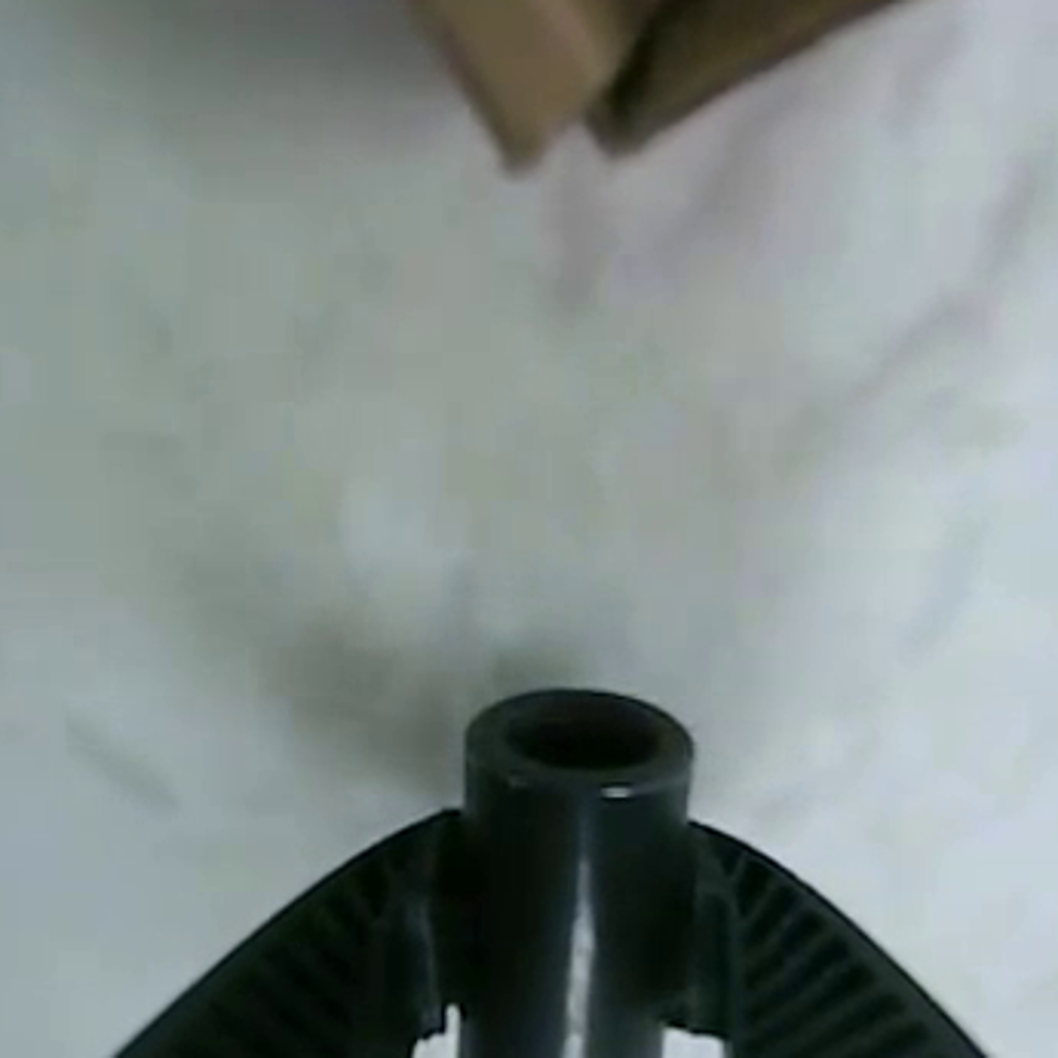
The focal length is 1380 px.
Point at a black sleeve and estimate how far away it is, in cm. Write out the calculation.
Position in the image: (575, 884)
Opposite edges: (457, 913), (692, 925)
Size in the image = √((692 − 457)² + (925 − 913)²) = 235 px
Real size ≈ 2.1 cm
Distance = focal length × real size ÷ size in the image = 1380 × 2.1 ÷ 235 = 12.3 cm
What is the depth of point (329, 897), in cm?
11.4
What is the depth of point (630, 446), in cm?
12.1
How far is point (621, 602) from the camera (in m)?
0.127
